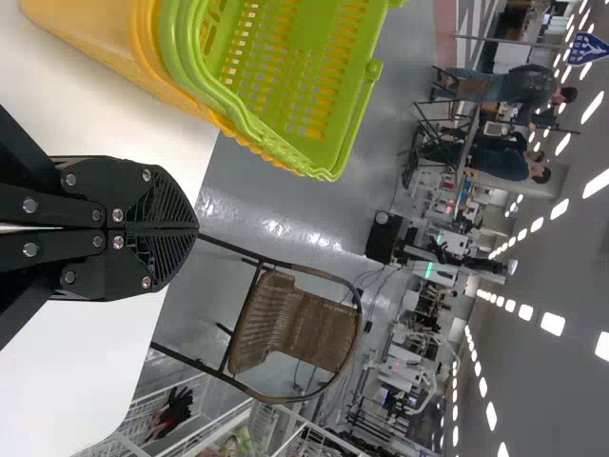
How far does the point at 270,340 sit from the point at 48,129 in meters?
1.503

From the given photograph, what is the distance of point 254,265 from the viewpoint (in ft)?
6.765

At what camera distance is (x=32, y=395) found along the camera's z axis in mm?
406

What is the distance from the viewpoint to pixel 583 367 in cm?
424.3

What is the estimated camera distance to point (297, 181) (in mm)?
2402

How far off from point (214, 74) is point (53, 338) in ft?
1.159

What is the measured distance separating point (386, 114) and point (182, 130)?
11.610 feet

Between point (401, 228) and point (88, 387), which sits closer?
point (88, 387)

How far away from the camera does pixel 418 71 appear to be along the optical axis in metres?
4.326

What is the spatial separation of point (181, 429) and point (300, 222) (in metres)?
1.424

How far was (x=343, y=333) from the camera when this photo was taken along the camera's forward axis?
1782 mm

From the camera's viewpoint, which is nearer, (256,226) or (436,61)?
(256,226)

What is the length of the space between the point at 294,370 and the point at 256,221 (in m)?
2.047

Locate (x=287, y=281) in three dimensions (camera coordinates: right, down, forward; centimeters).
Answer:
(-9.3, 24.5, 167.0)

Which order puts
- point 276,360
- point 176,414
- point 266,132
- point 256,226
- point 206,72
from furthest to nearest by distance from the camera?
point 276,360
point 256,226
point 176,414
point 266,132
point 206,72

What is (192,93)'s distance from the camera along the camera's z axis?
209mm

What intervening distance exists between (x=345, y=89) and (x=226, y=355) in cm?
128.8

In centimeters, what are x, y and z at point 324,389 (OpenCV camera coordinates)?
(6.8, 73.4, 167.3)

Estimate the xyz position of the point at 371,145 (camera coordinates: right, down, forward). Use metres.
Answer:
(0.597, -0.773, 3.568)

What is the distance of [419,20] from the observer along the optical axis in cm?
384.3

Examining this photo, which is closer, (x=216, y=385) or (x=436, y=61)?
(x=216, y=385)

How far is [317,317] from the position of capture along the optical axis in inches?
70.51

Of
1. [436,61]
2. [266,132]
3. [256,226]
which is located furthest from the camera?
[436,61]
